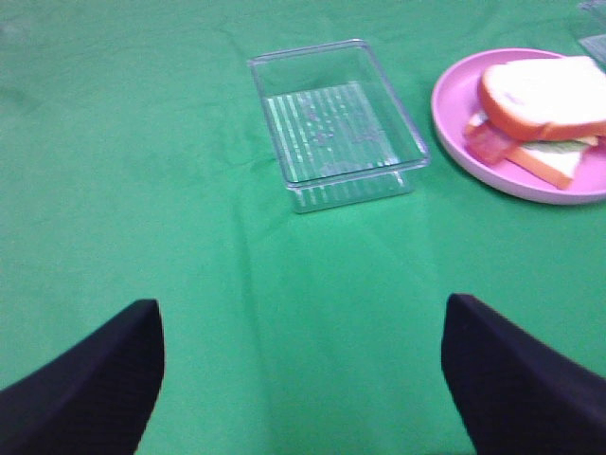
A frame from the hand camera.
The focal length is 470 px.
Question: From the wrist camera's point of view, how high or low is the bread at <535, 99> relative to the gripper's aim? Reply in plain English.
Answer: In the wrist camera image, the vertical offset of the bread at <535, 99> from the gripper's pointing line is 0.01 metres up.

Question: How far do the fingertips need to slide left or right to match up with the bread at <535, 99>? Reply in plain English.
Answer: Compared with the fingertips, the bread at <535, 99> sits off to the side by 0.23 metres to the right.

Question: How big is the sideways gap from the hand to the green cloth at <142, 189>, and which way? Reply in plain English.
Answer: The sideways correction needed to align the end effector with the green cloth is 0.15 metres to the left.

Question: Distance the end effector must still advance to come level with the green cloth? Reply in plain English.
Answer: Ignoring sideways offset, the green cloth is ahead of the fingertips along the gripper's pointing direction by 0.34 metres.

